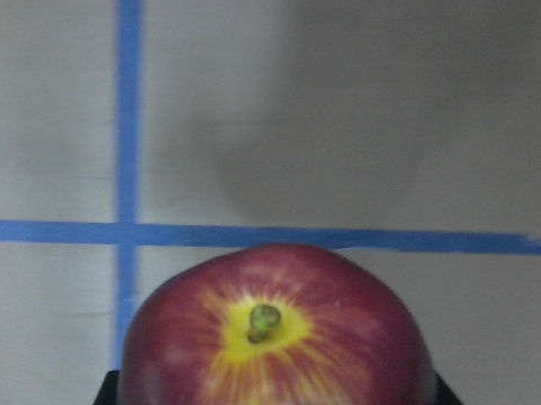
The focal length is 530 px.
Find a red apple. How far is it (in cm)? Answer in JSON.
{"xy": [273, 357], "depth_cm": 12.5}
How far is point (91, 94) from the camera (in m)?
0.210
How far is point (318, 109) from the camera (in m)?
0.213
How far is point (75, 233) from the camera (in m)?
0.229
